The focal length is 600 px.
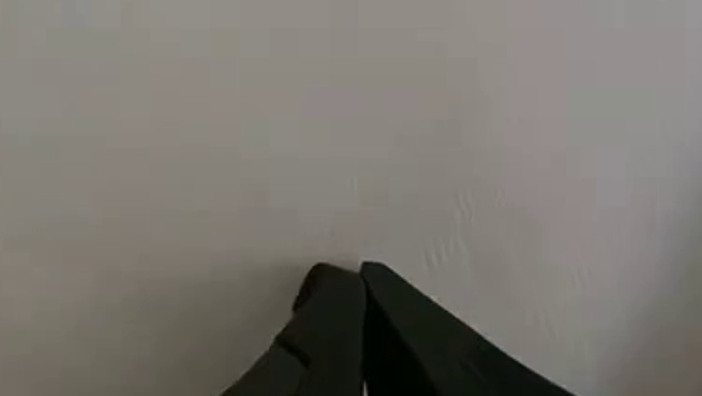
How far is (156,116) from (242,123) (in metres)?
0.015

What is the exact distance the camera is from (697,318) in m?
0.109

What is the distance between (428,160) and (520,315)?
1.20 inches

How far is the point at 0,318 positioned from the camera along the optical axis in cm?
9.8

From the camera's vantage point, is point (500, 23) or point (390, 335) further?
point (500, 23)

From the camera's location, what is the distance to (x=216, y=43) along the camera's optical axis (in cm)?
10.3

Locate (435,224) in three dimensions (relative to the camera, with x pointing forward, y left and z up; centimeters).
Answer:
(10.5, -1.4, -0.4)

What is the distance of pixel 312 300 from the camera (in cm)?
8.8

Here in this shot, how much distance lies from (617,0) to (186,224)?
8.5 cm

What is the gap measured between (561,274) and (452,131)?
1.21 inches

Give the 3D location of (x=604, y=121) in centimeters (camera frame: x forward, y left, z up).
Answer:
(10.8, -4.4, 1.3)

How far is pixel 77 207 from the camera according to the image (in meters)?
0.100

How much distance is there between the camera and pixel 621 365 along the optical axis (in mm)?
107

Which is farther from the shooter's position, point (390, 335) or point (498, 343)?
point (498, 343)

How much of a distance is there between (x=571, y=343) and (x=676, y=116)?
4.4 centimetres

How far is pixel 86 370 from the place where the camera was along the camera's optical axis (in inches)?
3.91

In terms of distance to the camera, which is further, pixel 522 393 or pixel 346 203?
pixel 346 203

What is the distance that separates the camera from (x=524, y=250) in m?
0.106

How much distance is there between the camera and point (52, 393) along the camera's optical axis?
0.324ft

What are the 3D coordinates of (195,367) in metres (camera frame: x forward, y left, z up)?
(0.101, 0.026, -0.028)

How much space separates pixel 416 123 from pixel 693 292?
2.20 inches
